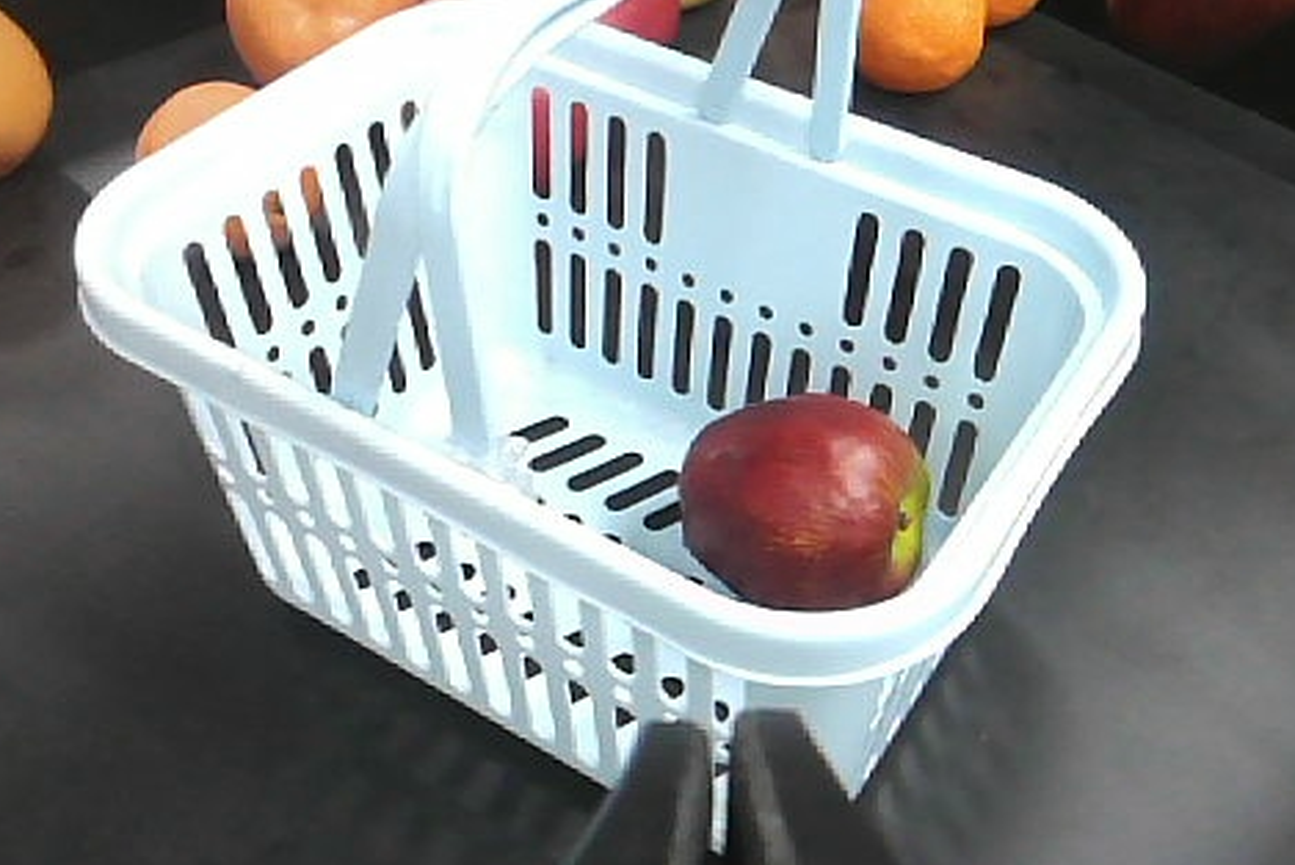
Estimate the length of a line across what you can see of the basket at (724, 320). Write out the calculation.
Real size ≈ 25.5 cm
Endpoints: (303, 608), (967, 155)
Size in pixels = sqrt((967 - 303)^2 + (608 - 155)^2) = 804 px
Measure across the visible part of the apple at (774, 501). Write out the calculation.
Real size ≈ 8.2 cm
Endpoints: (680, 501), (929, 501)
Size in pixels = 929 - 680 = 249 px
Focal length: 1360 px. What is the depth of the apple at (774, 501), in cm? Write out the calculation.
Distance = focal length * real size / size in pixels = 1360 * 8.2 / 249 = 44.8 cm
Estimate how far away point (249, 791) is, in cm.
42.9
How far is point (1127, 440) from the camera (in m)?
0.555
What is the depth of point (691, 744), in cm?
11.1
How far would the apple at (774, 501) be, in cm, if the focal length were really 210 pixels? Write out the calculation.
Distance = focal length * real size / size in pixels = 210 * 8.2 / 249 = 6.9 cm
